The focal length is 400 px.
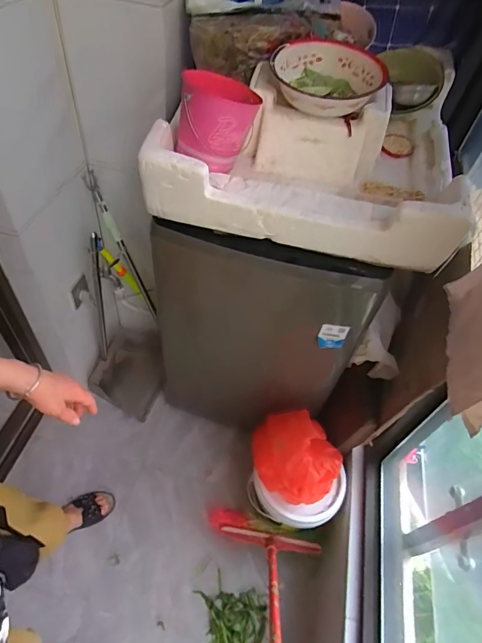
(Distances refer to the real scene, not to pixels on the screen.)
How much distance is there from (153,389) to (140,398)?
57 millimetres

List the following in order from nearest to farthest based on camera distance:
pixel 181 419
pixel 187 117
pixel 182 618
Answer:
pixel 187 117 → pixel 182 618 → pixel 181 419

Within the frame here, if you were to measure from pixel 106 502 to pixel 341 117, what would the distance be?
122.9cm

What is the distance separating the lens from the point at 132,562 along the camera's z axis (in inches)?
45.76

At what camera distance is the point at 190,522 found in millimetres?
1214

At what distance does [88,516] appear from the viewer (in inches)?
46.38

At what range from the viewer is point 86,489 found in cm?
136.4

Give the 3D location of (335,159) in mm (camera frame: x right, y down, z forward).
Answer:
(193, -330, 819)

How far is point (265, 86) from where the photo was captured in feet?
2.750

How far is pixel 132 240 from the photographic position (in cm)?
135.5

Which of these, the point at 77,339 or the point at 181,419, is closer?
the point at 77,339

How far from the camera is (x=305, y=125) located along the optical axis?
2.665ft

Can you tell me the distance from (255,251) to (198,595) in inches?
38.45

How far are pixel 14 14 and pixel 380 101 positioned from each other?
69.4cm

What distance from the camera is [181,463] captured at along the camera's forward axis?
1424 mm

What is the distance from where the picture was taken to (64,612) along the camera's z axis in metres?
1.094

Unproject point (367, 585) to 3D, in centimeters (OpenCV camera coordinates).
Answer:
(31.0, 64.4, 99.1)

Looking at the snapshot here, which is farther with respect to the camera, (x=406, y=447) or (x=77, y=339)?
(x=77, y=339)

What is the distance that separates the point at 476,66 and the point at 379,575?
1.273 meters

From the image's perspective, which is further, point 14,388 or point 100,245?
point 100,245

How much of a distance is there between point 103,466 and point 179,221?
0.946 meters

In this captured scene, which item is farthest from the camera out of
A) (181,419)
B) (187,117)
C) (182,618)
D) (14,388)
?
(181,419)

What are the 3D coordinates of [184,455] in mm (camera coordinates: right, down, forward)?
(-204, 479, 1439)
